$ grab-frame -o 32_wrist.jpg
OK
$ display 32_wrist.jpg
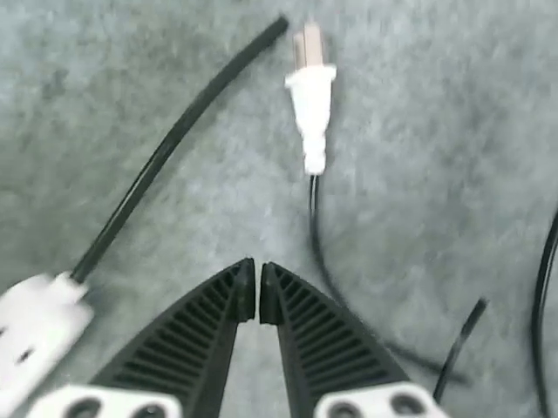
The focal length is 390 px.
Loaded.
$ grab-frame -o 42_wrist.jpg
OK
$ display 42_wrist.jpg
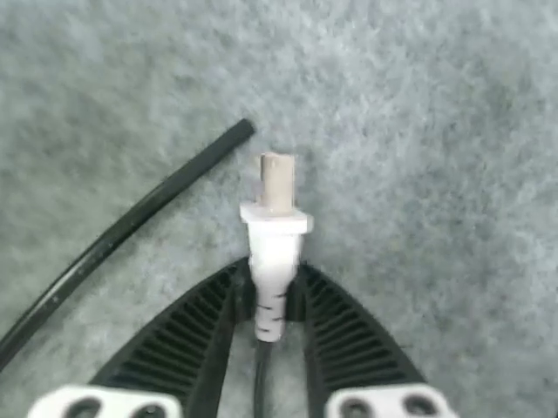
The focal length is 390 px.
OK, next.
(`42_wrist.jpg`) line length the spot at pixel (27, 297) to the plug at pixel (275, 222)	78 millimetres
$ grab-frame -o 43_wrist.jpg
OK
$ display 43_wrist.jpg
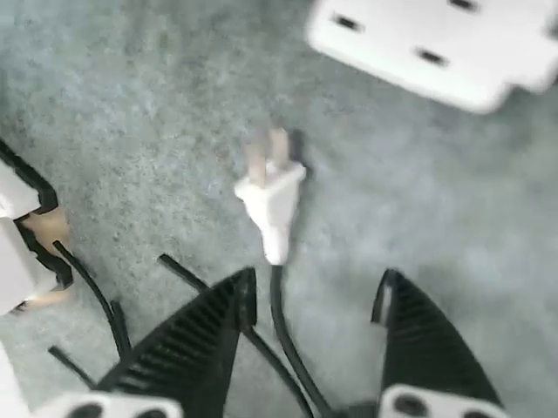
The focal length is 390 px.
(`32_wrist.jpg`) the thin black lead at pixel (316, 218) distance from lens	176 millimetres
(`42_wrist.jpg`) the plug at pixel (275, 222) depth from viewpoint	106 millimetres
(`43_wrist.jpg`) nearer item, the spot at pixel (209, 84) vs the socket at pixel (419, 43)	The socket at pixel (419, 43)
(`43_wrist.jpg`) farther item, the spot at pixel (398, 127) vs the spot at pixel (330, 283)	The spot at pixel (330, 283)
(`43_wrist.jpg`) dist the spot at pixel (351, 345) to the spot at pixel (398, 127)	107 millimetres
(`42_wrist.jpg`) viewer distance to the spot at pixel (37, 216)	116 millimetres
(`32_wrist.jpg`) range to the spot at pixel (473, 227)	183 millimetres
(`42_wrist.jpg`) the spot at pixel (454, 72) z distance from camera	128 millimetres
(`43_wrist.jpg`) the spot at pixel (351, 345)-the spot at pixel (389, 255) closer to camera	The spot at pixel (389, 255)
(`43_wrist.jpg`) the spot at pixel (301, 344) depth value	200 millimetres
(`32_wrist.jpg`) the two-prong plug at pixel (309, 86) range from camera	164 millimetres
